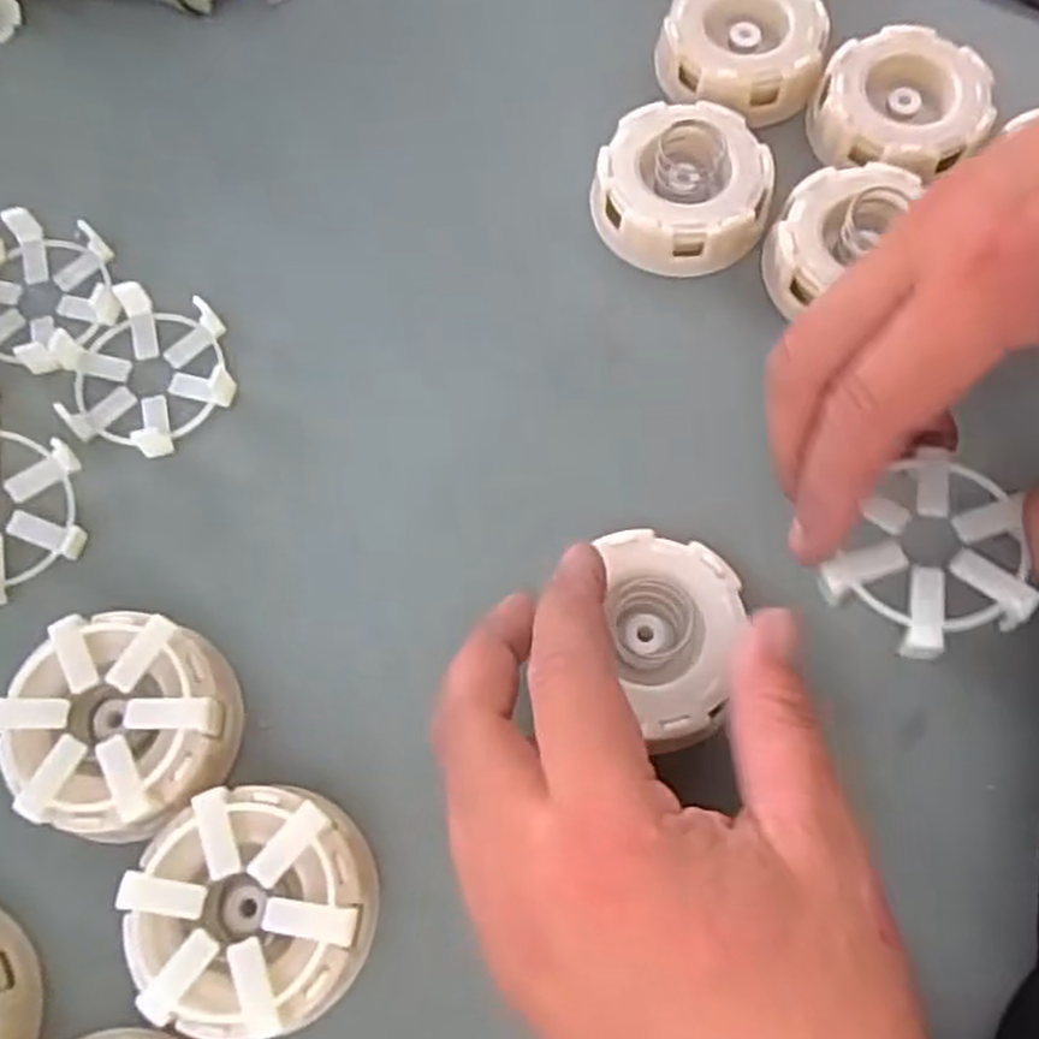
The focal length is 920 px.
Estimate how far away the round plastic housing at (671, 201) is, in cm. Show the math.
Edge pixels: (590, 190), (774, 189)
Physical size ≈ 6.6 cm
Size in pixels = √((774 - 590)² + (190 - 189)²) = 184 px
Distance = focal length × physical size / size in pixels = 920 × 6.6 / 184 = 33.0 cm
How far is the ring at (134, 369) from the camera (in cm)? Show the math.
Edge pixels: (54, 404), (231, 404)
Physical size ≈ 6.0 cm
Size in pixels = 231 - 54 = 177 px
Distance = focal length × physical size / size in pixels = 920 × 6.0 / 177 = 31.2 cm
